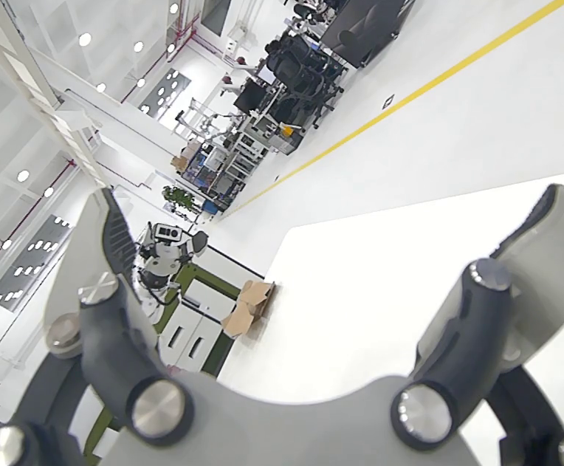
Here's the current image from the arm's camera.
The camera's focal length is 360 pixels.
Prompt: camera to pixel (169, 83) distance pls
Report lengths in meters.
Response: 6.36 m

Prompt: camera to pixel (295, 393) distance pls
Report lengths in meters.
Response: 0.58 m

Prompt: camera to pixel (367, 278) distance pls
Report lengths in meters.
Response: 0.55 m

